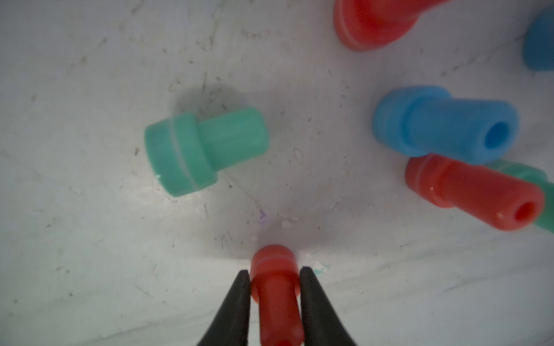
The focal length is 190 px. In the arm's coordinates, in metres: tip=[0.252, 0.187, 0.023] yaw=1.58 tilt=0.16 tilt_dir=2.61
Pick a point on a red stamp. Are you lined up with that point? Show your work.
Red stamp: at (274, 288)
Spot straight below the gripper: (275, 279)
Offset right in the picture ≈ -0.001 m
Offset up in the picture ≈ 0.007 m (measured in the arm's xy plane; from this camera angle, the point appears below the landing spot)
Picture right, in the arm's axes = (cos(yaw), sin(yaw)) = (cos(1.58), sin(1.58)) = (-0.009, 1.000)
Picture up, in the arm's axes = (-sin(yaw), cos(yaw)) = (-1.000, -0.009)
Move = offset right * picture right + offset up * picture up = -0.001 * (-0.009, 1.000) + 0.007 * (-1.000, -0.009) = (-0.007, -0.001) m
Target = tip + move = (0.252, 0.187) + (-0.007, -0.001) = (0.245, 0.186) m
Length of the move = sqrt((-0.007)^2 + (-0.001)^2) = 0.007 m
Lined up (within 0.02 m)? 0.007 < 0.02, so yes
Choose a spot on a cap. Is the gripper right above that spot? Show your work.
Cap: at (274, 251)
Spot straight below the gripper: (275, 279)
Offset right in the picture ≈ 0.000 m
Offset up in the picture ≈ 0.007 m
Picture right, in the arm's axes = (cos(yaw), sin(yaw)) = (cos(1.58), sin(1.58)) = (-0.009, 1.000)
Picture up, in the arm's axes = (-sin(yaw), cos(yaw)) = (-1.000, -0.009)
Move = offset right * picture right + offset up * picture up = 0.000 * (-0.009, 1.000) + 0.007 * (-1.000, -0.009) = (-0.007, 0.000) m
Target = tip + move = (0.252, 0.187) + (-0.007, 0.000) = (0.245, 0.187) m
Length of the move = sqrt((-0.007)^2 + 0.000^2) = 0.007 m
Lined up (within 0.02 m)? 0.007 < 0.02, so yes
